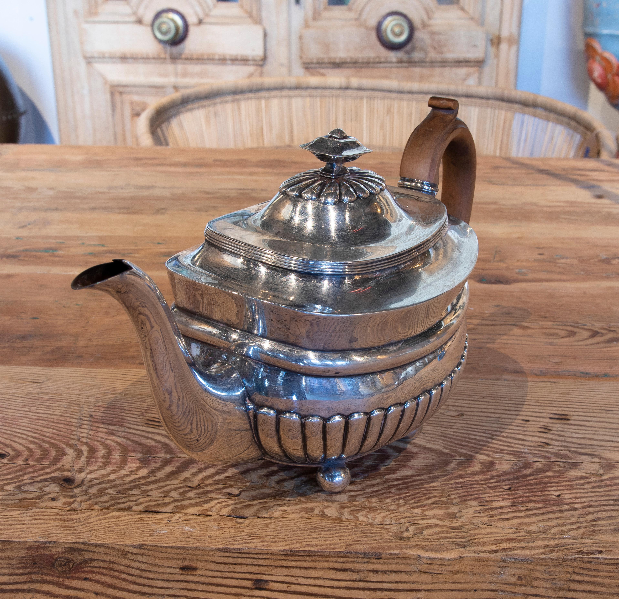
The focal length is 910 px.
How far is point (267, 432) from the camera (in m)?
0.413
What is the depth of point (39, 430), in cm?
49.6
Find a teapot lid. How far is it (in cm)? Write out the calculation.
Pixel: (331, 218)
Endpoints: (207, 227), (446, 213)
Size in pixels = sqrt((446 - 207)^2 + (227 - 213)^2) = 239 px
True size: about 11.1 cm
Depth = focal length * true size / size in pixels = 910 * 11.1 / 239 = 42.3 cm
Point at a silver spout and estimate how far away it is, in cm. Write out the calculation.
Pixel: (177, 373)
Endpoints: (106, 263), (240, 462)
Size in pixels = sqrt((240 - 106)^2 + (462 - 263)^2) = 240 px
True size: about 10.6 cm
Depth = focal length * true size / size in pixels = 910 * 10.6 / 240 = 40.2 cm
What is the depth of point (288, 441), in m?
0.414
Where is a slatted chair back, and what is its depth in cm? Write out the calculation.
Pixel: (368, 118)
Endpoints: (145, 110), (609, 133)
Size in pixels = sqrt((609 - 145)^2 + (133 - 110)^2) = 465 px
True size: about 66.6 cm
Depth = focal length * true size / size in pixels = 910 * 66.6 / 465 = 130.3 cm
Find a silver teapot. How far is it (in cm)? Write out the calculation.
Pixel: (316, 310)
Endpoints: (164, 428), (473, 183)
Size in pixels = sqrt((473 - 164)^2 + (428 - 183)^2) = 394 px
True size: about 17.9 cm
Depth = focal length * true size / size in pixels = 910 * 17.9 / 394 = 41.3 cm
